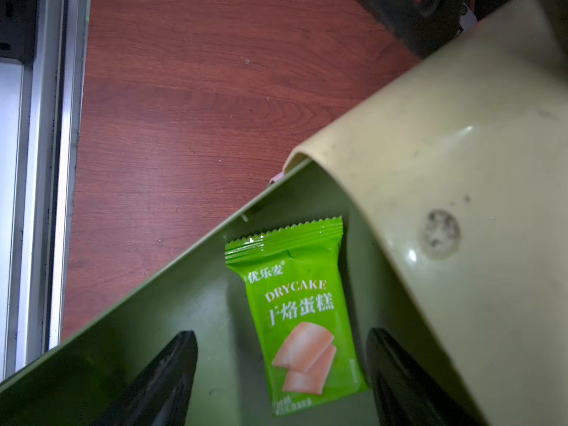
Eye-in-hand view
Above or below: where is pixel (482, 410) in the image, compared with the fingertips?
Below

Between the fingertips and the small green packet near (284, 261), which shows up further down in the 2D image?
The fingertips

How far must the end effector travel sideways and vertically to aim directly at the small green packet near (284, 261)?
0.1 cm to the left, 2.1 cm up

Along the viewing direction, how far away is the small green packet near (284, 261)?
Around 10.7 cm

